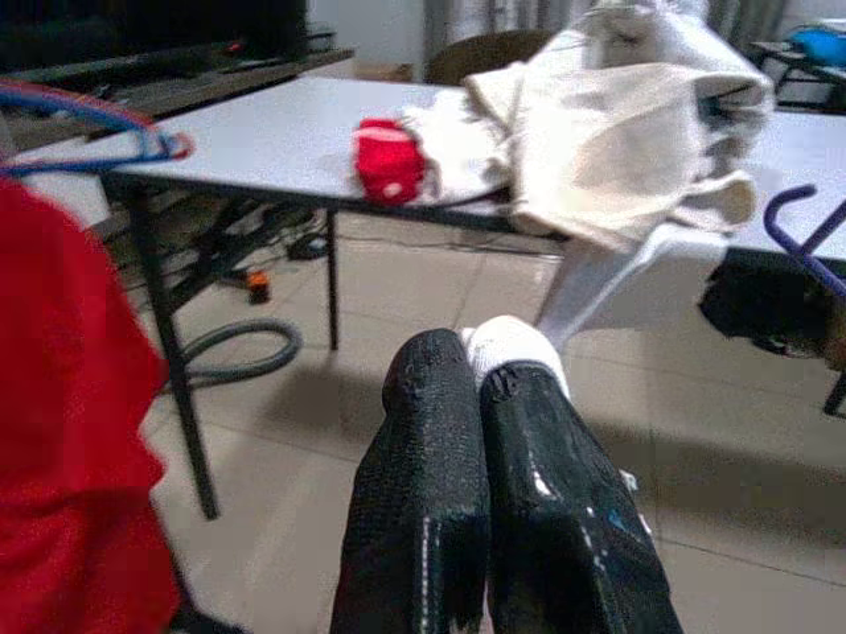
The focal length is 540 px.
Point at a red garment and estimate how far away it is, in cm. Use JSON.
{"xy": [389, 159], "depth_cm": 49.9}
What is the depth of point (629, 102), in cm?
45.6
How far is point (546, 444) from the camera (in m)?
0.065
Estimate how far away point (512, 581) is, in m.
0.063
